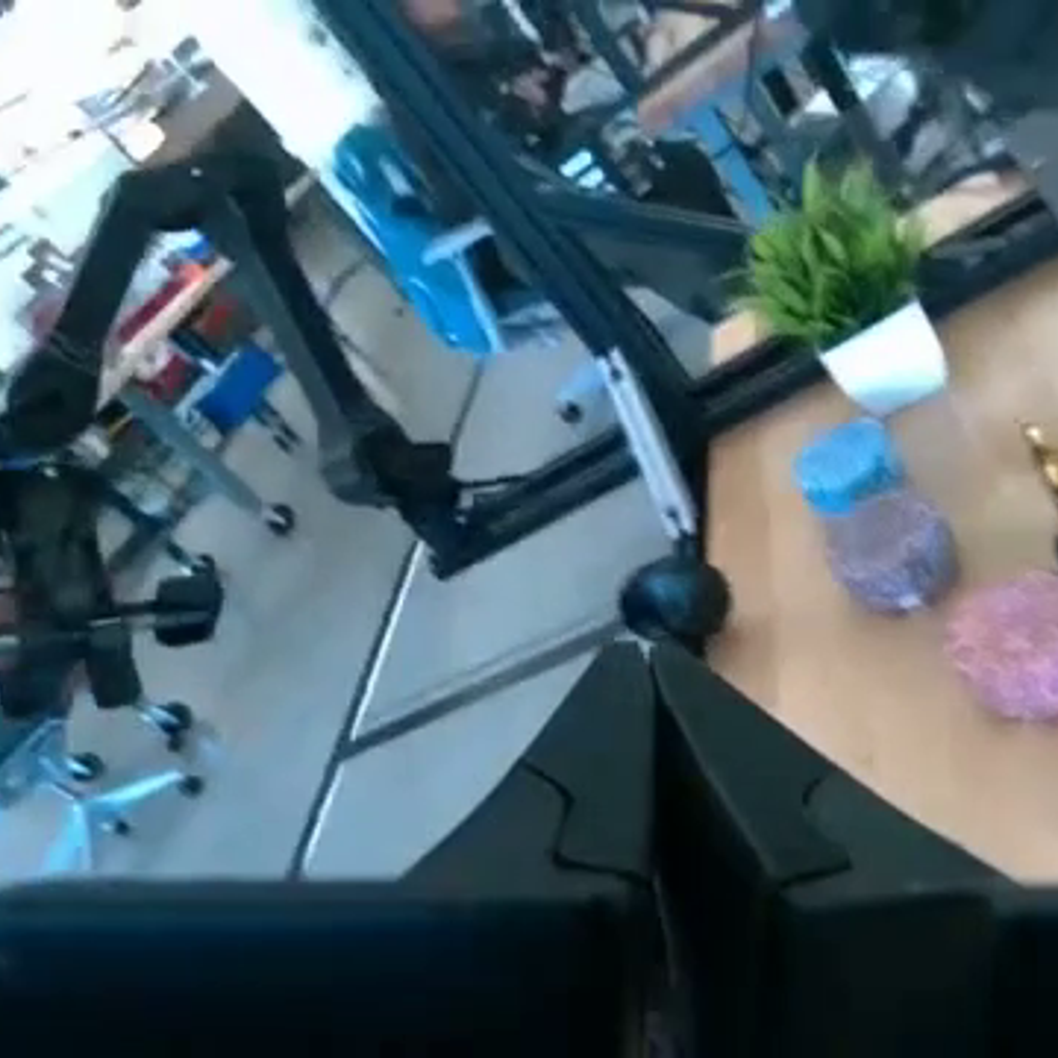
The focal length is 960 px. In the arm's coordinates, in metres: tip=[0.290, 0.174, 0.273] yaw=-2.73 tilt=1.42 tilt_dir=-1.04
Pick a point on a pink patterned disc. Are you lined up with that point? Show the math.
Pink patterned disc: pixel (1027, 650)
Spot straight below the gripper: below the picture
Gap right in the picture: about 0.030 m
Gap up in the picture: about 0.225 m
Picture right, in the arm's axes = (cos(yaw), sin(yaw)) = (cos(-2.73), sin(-2.73)) = (-0.916, -0.400)
Picture up, in the arm's axes = (-sin(yaw), cos(yaw)) = (0.400, -0.916)
Move = gap right * picture right + gap up * picture up = 0.030 * (-0.916, -0.400) + 0.225 * (0.400, -0.916) = (0.063, -0.218) m
New position = tip + move = (0.290, 0.174) + (0.063, -0.218) = (0.353, -0.044) m
Length of the move = sqrt(0.063^2 + (-0.218)^2) = 0.227 m
Lined up (within 0.02 m)? 0.227 >= 0.02, so no
